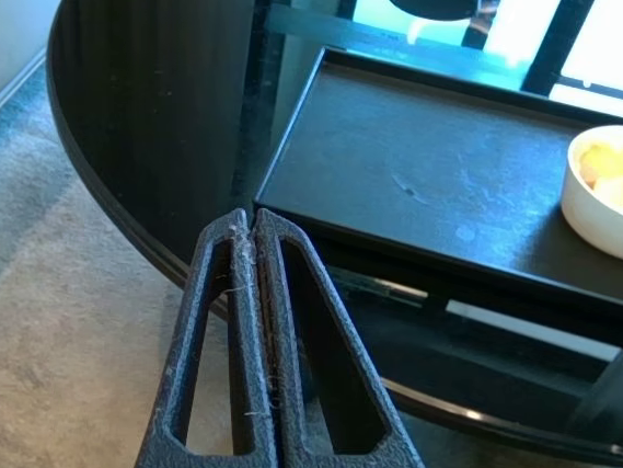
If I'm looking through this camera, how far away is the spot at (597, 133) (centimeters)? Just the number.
62.9
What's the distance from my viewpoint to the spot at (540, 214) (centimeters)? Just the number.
60.6
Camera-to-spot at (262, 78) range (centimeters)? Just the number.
70.7
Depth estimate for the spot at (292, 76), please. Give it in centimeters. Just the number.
71.9
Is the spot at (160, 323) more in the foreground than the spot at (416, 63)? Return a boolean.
false
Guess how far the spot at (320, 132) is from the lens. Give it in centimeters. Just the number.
64.3
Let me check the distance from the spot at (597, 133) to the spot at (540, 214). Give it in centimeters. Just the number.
8.5
